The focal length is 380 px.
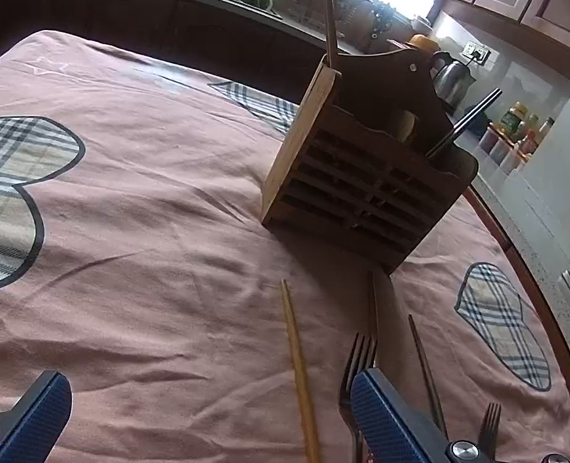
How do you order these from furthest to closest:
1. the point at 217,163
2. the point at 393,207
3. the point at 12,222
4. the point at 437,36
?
the point at 437,36 > the point at 217,163 > the point at 393,207 > the point at 12,222

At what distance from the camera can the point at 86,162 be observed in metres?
0.264

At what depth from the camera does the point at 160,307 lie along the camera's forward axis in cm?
20.4

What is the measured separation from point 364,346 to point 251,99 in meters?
0.399

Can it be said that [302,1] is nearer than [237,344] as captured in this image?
No

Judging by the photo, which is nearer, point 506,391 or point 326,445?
point 326,445

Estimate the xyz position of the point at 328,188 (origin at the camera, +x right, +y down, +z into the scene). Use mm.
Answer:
(35, -34, 299)

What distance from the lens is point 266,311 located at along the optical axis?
0.243 metres

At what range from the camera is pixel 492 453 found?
24.8 cm

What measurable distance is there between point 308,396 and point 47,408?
0.159m

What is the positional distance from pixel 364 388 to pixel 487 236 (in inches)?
23.40

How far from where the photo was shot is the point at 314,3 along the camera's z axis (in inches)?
56.75

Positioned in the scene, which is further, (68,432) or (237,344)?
(237,344)

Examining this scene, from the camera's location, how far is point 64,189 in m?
0.229

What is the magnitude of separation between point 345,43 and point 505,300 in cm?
140.5

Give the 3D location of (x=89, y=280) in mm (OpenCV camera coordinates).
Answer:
(-108, 26, 190)

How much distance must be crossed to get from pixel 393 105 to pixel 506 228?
1.533 ft

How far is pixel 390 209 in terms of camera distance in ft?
1.029

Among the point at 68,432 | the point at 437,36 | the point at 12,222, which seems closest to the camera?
the point at 68,432

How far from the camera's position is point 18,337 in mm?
143

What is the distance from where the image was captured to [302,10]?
1.473 m

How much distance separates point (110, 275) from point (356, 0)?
1.716 metres

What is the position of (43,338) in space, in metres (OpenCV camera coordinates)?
(-0.114, 0.050, 0.151)
